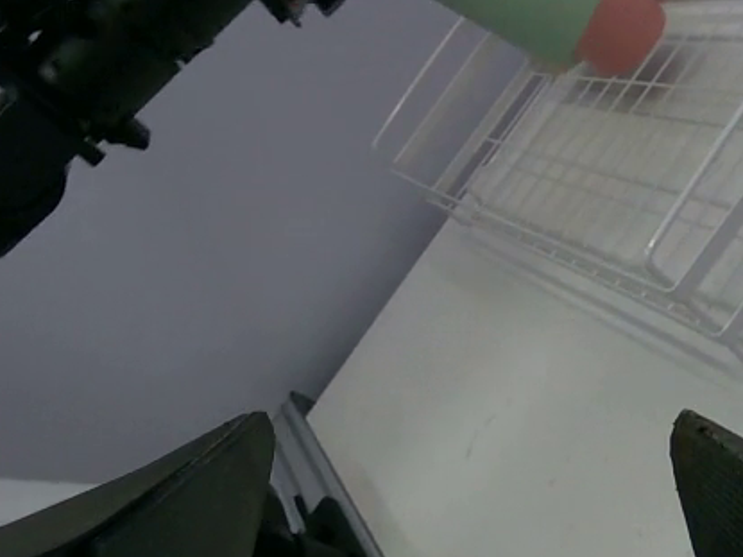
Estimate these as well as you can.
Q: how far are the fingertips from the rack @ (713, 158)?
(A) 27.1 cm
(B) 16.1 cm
(A) 27.1 cm
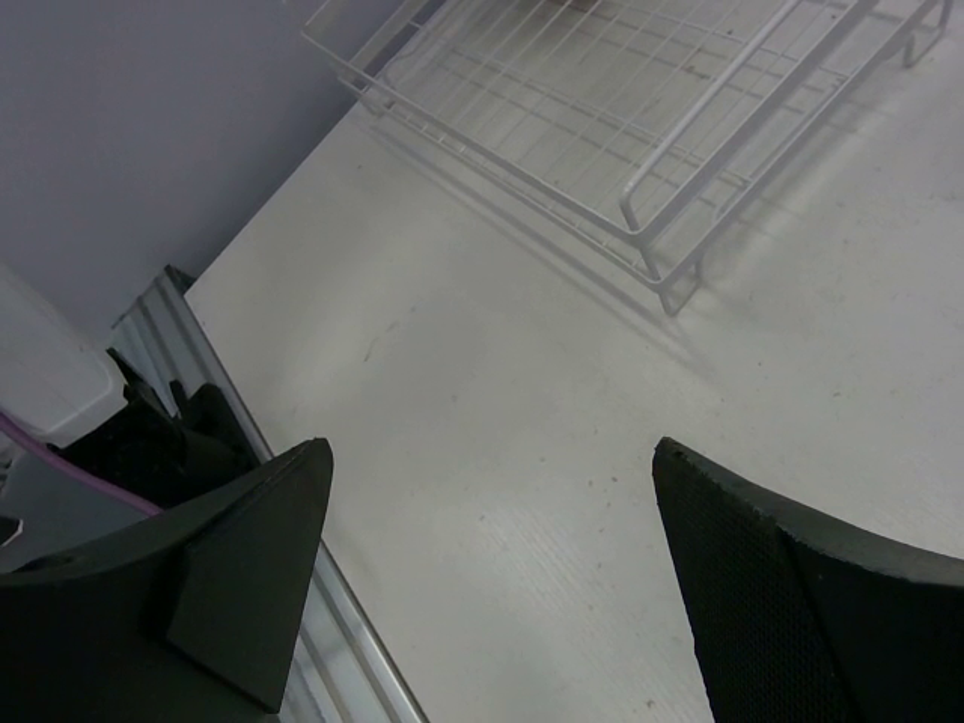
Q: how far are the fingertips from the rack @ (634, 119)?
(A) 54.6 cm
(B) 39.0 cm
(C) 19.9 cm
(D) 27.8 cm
(B) 39.0 cm
